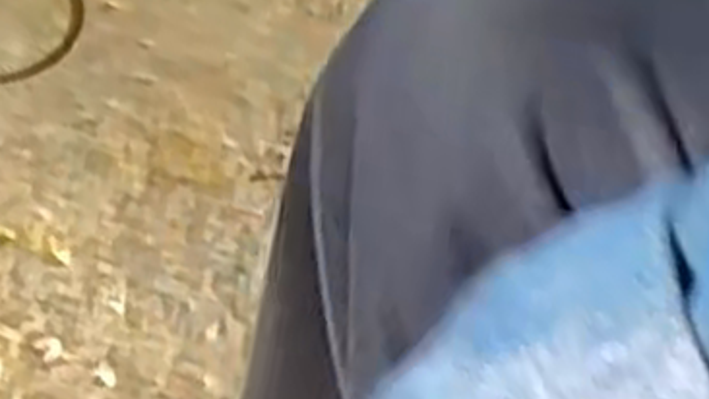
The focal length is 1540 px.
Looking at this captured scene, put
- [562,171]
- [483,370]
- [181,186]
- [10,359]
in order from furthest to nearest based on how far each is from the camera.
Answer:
[181,186]
[10,359]
[562,171]
[483,370]

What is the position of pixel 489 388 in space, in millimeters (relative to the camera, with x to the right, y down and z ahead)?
(19, 27, 217)

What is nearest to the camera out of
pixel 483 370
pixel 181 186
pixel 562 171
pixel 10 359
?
pixel 483 370

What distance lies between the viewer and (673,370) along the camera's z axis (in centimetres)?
19.9

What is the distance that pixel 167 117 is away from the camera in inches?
42.27

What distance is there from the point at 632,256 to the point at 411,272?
0.604 ft

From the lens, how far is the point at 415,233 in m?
0.398

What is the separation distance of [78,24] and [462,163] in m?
0.777

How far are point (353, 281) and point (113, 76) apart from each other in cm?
71.9

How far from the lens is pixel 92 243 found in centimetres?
99.5

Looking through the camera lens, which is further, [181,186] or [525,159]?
[181,186]

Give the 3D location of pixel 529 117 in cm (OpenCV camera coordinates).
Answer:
(4.3, -2.0, 37.9)

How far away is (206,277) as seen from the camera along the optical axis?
0.986 m

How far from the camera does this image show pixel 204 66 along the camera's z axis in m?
1.108

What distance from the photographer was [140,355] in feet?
3.082

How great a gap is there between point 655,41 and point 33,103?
0.742 metres

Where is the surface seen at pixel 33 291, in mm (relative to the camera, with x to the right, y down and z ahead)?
(-202, 58, 964)

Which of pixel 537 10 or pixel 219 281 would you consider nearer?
pixel 537 10

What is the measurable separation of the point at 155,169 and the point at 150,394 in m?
0.182

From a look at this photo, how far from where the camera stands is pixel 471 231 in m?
0.390

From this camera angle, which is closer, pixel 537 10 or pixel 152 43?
pixel 537 10

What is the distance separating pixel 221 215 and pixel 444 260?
0.640 metres

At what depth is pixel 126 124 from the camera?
1.068 meters
